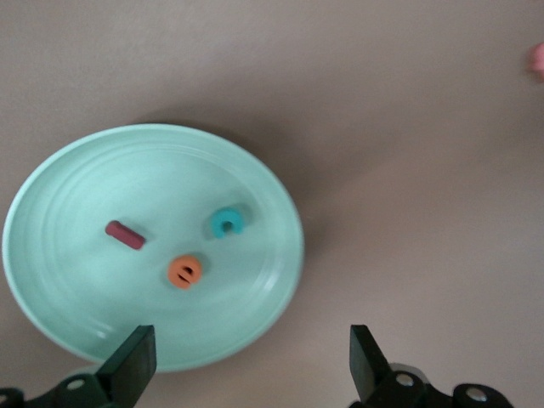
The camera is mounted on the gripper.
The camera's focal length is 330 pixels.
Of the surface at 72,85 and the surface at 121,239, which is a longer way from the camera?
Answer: the surface at 121,239
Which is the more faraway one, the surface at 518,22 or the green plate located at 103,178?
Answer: the surface at 518,22
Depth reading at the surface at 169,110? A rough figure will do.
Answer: 9 in
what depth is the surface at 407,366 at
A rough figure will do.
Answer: 14 in
